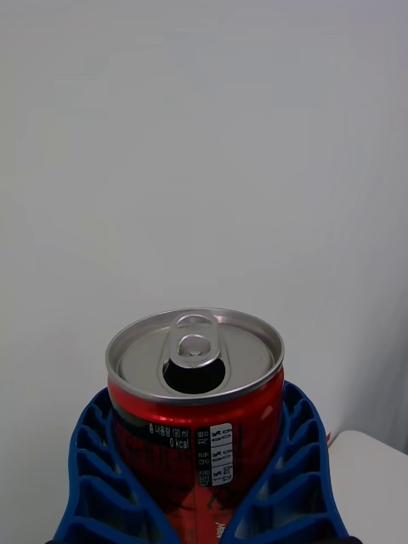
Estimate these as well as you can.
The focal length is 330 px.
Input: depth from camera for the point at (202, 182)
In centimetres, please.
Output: 27.4
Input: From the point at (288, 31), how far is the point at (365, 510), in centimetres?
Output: 67.3
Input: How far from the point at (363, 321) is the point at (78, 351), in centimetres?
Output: 50.4
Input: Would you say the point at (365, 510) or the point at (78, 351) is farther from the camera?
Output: point at (365, 510)
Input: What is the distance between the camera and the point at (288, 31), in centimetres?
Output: 30.5
